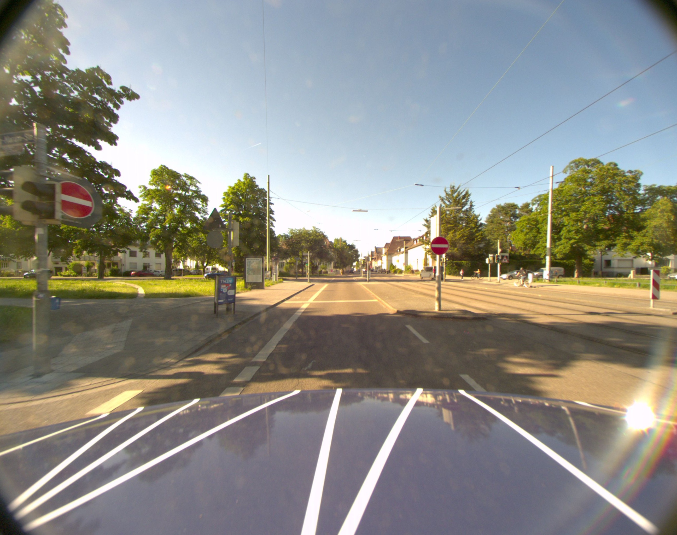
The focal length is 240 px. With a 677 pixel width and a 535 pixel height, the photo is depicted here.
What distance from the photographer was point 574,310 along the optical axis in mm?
8768

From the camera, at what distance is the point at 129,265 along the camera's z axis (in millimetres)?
53631

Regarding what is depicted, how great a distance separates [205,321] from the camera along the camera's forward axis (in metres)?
7.39

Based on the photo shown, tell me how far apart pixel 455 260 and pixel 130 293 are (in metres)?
46.5

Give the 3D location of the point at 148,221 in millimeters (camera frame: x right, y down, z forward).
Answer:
(-24208, -6114, 30104)

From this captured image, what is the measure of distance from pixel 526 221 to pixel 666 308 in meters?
20.4

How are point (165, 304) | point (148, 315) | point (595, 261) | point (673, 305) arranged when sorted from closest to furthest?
point (148, 315)
point (165, 304)
point (673, 305)
point (595, 261)

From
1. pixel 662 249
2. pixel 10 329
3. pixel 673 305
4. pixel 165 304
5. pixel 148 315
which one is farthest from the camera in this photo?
pixel 662 249

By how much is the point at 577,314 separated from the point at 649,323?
1.53 m

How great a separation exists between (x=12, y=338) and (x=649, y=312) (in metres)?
18.2

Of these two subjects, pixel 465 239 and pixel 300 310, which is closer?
pixel 300 310

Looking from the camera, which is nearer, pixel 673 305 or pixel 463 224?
pixel 673 305

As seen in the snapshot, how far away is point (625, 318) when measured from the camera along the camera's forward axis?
24.4ft

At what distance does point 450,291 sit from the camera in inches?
647

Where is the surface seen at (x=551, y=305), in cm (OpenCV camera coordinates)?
(898, 149, 1008)

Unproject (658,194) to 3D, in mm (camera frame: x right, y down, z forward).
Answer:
(34529, -8181, 25728)

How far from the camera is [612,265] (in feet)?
142

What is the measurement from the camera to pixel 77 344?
5.31m

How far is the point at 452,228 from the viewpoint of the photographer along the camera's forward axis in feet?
141

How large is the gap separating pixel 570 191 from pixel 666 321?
25.6 meters

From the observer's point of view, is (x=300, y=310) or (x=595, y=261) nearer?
(x=300, y=310)

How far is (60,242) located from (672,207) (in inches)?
2757

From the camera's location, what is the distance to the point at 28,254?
139 inches
